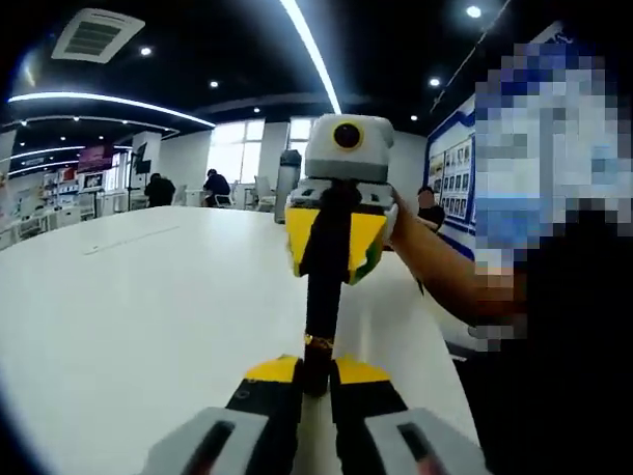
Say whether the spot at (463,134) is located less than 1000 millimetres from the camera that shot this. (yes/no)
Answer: no
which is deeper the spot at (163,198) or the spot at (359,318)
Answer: The spot at (163,198), by depth.
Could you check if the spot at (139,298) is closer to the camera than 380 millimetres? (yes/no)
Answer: yes
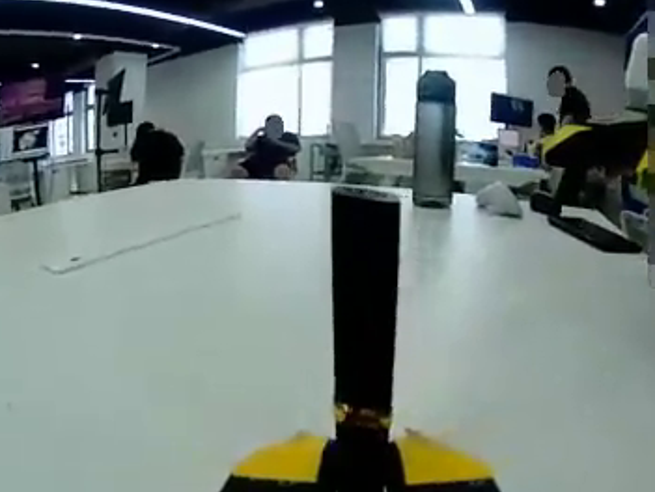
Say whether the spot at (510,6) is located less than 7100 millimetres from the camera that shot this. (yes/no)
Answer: yes
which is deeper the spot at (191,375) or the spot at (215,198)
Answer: The spot at (215,198), by depth.
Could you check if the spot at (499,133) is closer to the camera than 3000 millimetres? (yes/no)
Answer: no
